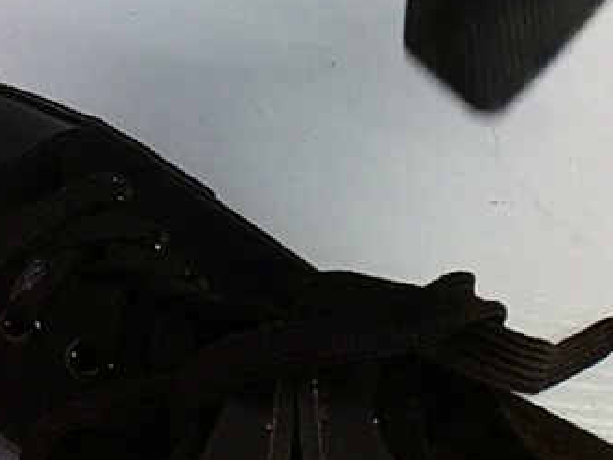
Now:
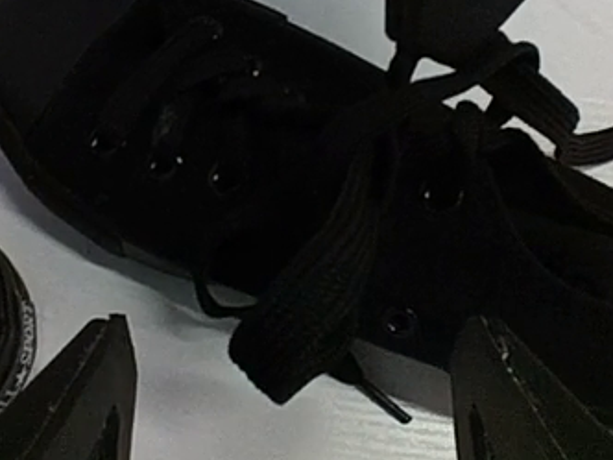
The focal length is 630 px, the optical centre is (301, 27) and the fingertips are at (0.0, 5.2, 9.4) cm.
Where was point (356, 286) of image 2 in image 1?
out of view
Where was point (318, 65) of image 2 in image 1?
[236, 251]
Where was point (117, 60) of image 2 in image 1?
out of view
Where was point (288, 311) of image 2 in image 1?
out of view
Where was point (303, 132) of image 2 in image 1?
[189, 322]
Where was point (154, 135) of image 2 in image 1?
[14, 289]
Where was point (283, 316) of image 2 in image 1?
out of view
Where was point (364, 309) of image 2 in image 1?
out of view
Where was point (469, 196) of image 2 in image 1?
[387, 430]
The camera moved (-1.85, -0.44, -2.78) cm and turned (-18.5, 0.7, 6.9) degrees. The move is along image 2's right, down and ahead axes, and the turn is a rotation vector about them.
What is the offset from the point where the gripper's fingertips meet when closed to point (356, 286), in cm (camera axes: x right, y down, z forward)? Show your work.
Same point in image 1: out of view, so can't triangulate
Depth ≈ 11.8 cm
Right of the camera ≈ 1.1 cm
Down from the camera ≈ 5.2 cm
Offset = (right, down, depth) − fingertips = (1.1, 5.2, 11.8) − (0.0, 5.2, 9.4) = (1.1, 0.0, 2.4) cm
Is that point where the fingertips would close? no
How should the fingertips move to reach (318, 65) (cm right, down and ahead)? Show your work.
Same point in image 1: (236, 251)
Lens distortion: small
Without the rotation = (236, 251) rotated by (18.5, -0.7, -6.9) degrees = (246, 46)
Disparity in x = 246 − 318 = -72 px
Pixels from centre = 246 − 301 = -55 px
Depth = (focal length × move right − pixels from centre × move ahead) ÷ disparity = (630 × (-1.85) − (-55) × (-2.78)) ÷ (-72) = (-1165.5 − 152.9) ÷ (-72) = -1318.4 ÷ (-72) = 18.3 cm
Right of the camera = (x − centre x) × depth ÷ focal length = (318 − 301) × 18.3 ÷ 630 = 0.5 cm
Down from the camera = (y − centre y) × depth ÷ focal length = (65 − 27) × 18.3 ÷ 630 = 1.1 cm
Offset = (right, down, depth) − fingertips = (0.5, 1.1, 18.3) − (0.0, 5.2, 9.4) = (0.5, -4.1, 8.9) cm
Is that point where the fingertips would close? no
